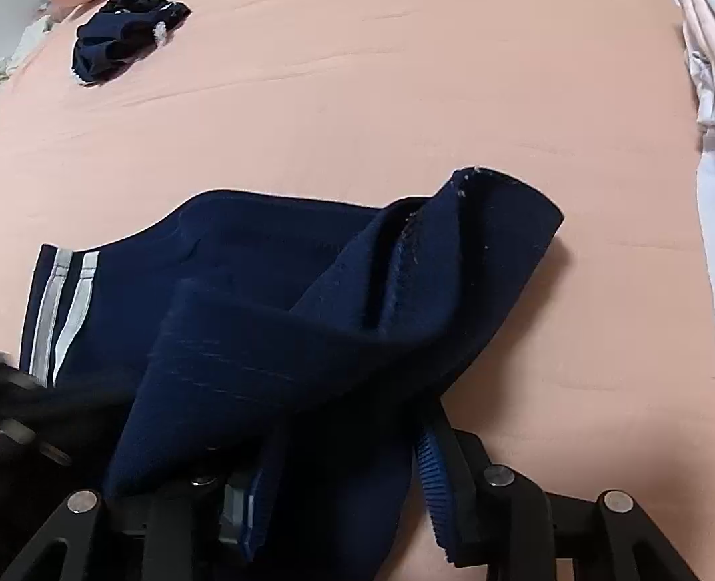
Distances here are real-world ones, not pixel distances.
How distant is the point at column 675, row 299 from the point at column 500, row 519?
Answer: They're about 119 millimetres apart.
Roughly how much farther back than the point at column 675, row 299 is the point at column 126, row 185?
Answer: 118 millimetres behind.
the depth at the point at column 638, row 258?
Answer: I'd estimate 137 millimetres.
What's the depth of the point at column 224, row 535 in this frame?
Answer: 66 millimetres or so.
